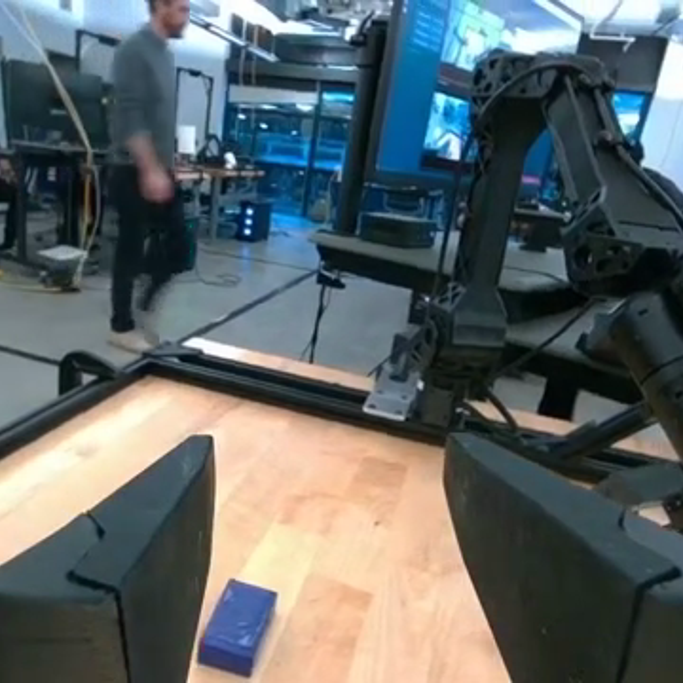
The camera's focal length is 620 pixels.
### How much should the claw move across and up or down to aim at the blue block?
A) 1.3 inches right, 9.3 inches up B) 1.3 inches left, 9.3 inches up C) 1.3 inches right, 9.3 inches down D) 1.3 inches left, 9.3 inches down
D) 1.3 inches left, 9.3 inches down

### Tell me the along-axis distance from the gripper's tips to the blue block.
A) 2.6 inches B) 7.6 inches C) 13.0 inches D) 4.5 inches
B) 7.6 inches

